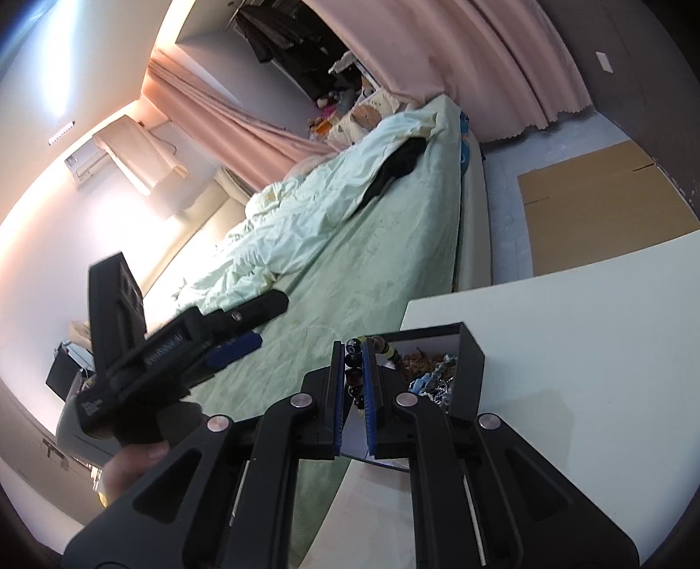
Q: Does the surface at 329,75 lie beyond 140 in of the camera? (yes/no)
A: no
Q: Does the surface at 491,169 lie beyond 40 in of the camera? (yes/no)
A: yes
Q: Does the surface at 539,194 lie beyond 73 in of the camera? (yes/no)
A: no
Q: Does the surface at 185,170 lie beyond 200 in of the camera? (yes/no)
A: no
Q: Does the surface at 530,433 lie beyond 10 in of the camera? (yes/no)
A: no
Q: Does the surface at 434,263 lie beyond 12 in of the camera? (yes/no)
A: yes
